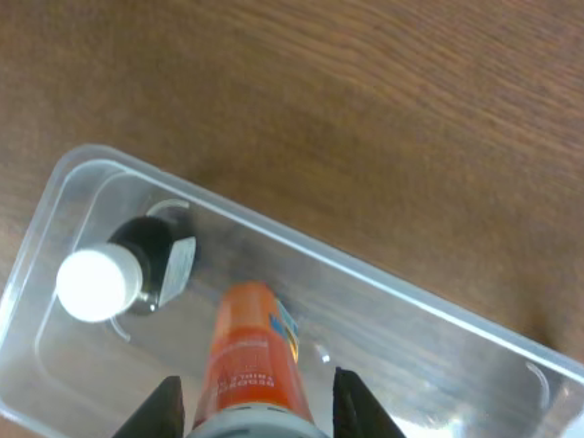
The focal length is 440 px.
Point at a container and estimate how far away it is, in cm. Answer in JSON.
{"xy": [483, 397], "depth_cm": 27.8}
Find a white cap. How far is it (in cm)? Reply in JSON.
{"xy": [100, 276], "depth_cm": 17.1}
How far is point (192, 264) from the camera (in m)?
0.28
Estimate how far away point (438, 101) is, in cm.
26.3
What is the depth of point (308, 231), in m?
0.28
